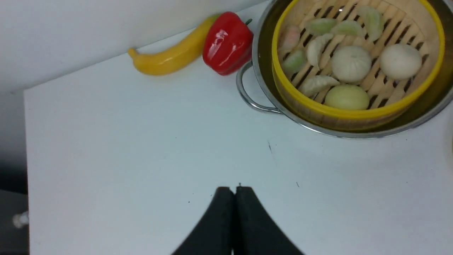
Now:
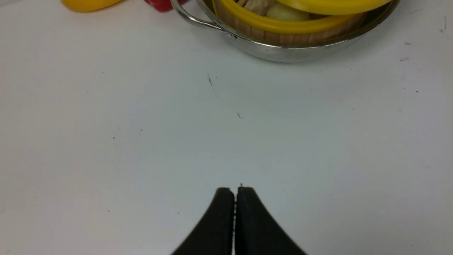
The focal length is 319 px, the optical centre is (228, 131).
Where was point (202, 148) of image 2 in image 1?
hidden
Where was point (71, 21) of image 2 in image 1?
[144, 84]
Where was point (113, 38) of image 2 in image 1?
[182, 103]
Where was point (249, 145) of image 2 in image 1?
[306, 214]
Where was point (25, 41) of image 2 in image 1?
[107, 104]
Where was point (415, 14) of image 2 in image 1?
out of view
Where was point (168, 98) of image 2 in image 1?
[233, 165]
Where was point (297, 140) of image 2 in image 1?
[351, 212]
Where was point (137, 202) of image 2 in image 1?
out of view
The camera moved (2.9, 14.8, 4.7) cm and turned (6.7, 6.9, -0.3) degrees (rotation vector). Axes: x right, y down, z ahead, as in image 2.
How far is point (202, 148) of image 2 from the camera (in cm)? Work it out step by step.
Same point in image 1: hidden, so can't triangulate
Estimated depth: about 38.2 cm
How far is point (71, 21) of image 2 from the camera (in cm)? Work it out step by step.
Same point in image 1: (144, 84)
Lens distortion: small
Without the rotation = (144, 84) rotated by (-6.7, -6.9, 0.3) degrees = (103, 120)
Disparity in y = 120 - 21 = 99 px
Pixels from centre = 120 - 131 = -11 px
Depth = (focal length * move down - pixels from centre * move ahead) / disparity = (319 * 14.8 - (-11) * 4.7) / 99 = (4721.2 - (-51.7)) / 99 = 4772.9 / 99 = 48.2 cm
